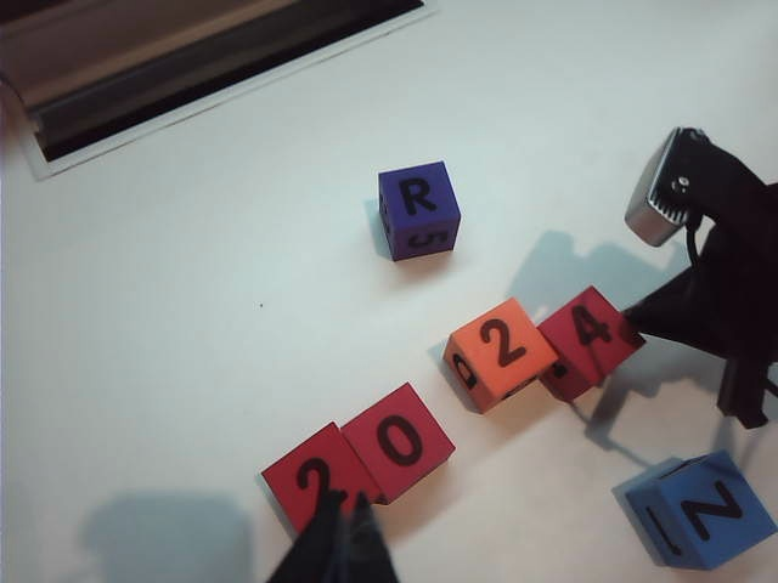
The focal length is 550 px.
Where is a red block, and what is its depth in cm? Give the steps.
Position in the image: (401, 443)
Opposite edges: (369, 408), (420, 478)
Size in pixels = sqrt((420 - 369)**2 + (478 - 408)**2) = 87 px
Physical size ~ 5.0 cm
Distance = focal length * physical size / size in pixels = 550 * 5.0 / 87 = 31.6 cm
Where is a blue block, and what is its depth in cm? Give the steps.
Position in the image: (700, 513)
Opposite edges: (653, 540), (746, 484)
Size in pixels = sqrt((746 - 653)**2 + (540 - 484)**2) = 109 px
Physical size ~ 6.7 cm
Distance = focal length * physical size / size in pixels = 550 * 6.7 / 109 = 33.8 cm
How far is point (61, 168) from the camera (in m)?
0.460
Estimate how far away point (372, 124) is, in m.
0.488
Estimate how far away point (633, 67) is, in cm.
52.3
